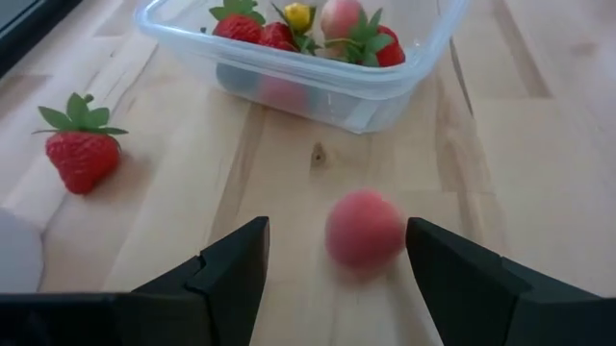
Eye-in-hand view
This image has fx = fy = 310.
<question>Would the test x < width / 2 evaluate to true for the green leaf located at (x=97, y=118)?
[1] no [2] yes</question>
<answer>2</answer>
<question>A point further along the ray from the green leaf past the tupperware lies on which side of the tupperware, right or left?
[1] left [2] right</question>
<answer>2</answer>
